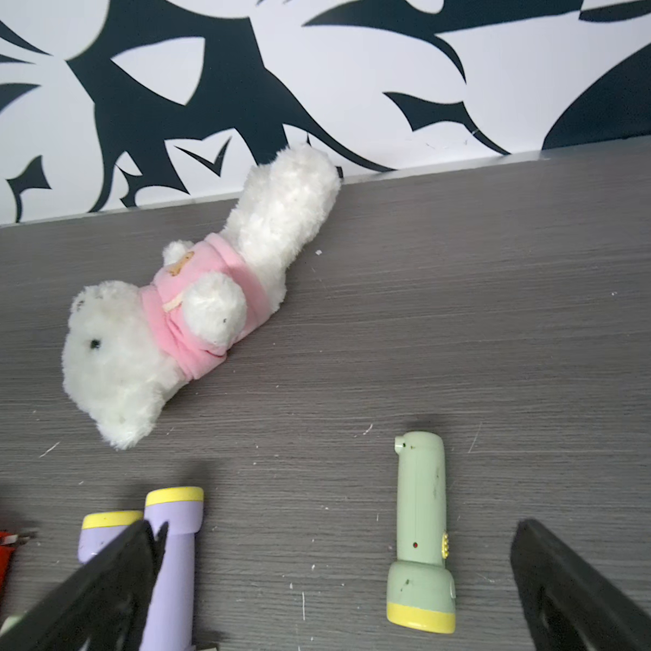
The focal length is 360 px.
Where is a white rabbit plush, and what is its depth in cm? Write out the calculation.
Pixel: (150, 337)
Edge pixels: (74, 401), (327, 158)
Apparent size = sqrt((327 - 74)^2 + (401 - 158)^2) = 351 px
True size: about 29.9 cm
Distance from the camera = focal length * true size / apparent size = 360 * 29.9 / 351 = 30.7 cm
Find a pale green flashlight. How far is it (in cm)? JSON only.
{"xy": [421, 588], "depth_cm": 23.9}
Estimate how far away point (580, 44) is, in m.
0.379
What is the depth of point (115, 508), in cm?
35.2
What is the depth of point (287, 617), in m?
0.283
